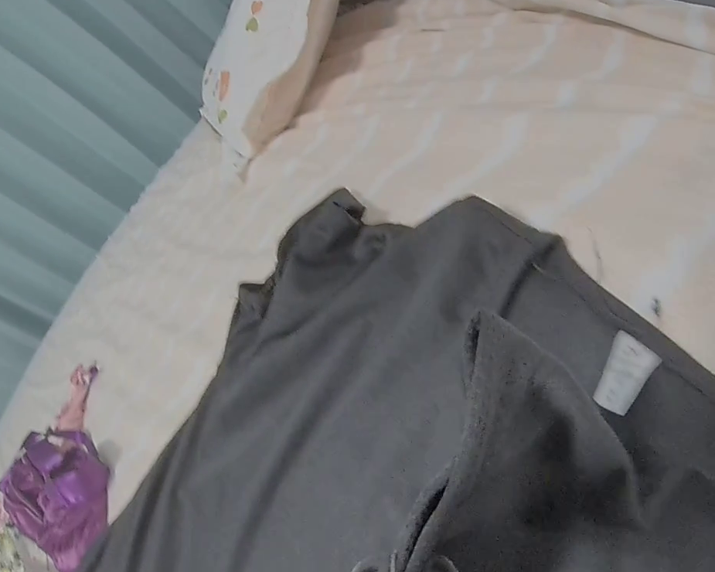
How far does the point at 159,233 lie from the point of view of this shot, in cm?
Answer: 69.5
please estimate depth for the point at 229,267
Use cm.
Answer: 41.8
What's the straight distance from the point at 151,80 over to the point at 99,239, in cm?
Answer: 61.3
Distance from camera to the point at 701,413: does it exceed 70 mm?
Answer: Yep
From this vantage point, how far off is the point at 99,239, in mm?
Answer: 1424
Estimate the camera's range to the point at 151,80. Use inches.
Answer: 49.7
